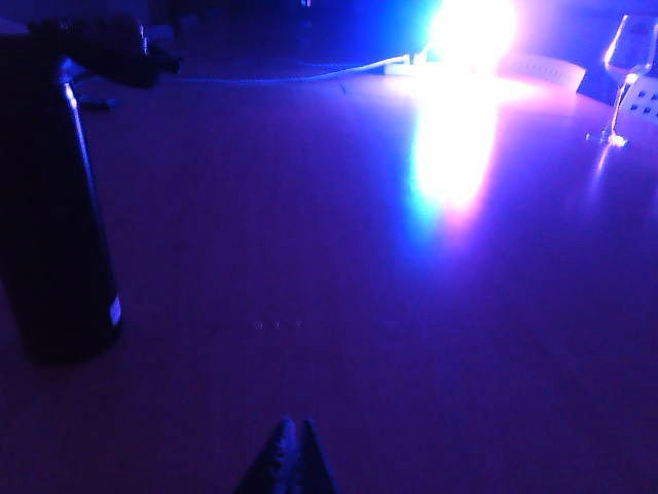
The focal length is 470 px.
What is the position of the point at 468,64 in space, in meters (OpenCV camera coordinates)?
(0.456, -0.619, 1.607)

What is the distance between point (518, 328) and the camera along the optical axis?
0.367 metres

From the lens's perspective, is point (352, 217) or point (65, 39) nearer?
point (65, 39)

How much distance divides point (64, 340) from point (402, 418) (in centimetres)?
22.8

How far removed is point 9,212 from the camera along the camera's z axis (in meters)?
0.269

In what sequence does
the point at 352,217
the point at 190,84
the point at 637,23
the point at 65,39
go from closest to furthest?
the point at 65,39 < the point at 352,217 < the point at 637,23 < the point at 190,84

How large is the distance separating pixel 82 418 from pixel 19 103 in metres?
0.180

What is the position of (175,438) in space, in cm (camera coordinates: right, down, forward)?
(-9.0, 11.0, 26.6)

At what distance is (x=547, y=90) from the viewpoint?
131.3 cm

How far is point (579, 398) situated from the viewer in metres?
0.304

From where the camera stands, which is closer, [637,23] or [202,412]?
[202,412]

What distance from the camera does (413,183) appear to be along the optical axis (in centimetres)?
64.4

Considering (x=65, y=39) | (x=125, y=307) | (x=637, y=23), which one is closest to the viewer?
(x=65, y=39)

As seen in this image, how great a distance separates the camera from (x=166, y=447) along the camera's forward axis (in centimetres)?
26.1

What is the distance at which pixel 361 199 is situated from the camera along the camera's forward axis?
59.1 cm

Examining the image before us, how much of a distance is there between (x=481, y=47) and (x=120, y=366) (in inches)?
64.21

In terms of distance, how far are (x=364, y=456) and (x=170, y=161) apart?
0.567 metres

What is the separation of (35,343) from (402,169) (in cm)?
51.8

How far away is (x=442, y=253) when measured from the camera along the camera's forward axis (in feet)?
1.551

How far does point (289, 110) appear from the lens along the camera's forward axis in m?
1.023

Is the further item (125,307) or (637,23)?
(637,23)

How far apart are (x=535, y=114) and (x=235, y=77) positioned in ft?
2.719

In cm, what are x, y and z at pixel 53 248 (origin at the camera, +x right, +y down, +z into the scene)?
(-17.2, 0.2, 28.7)
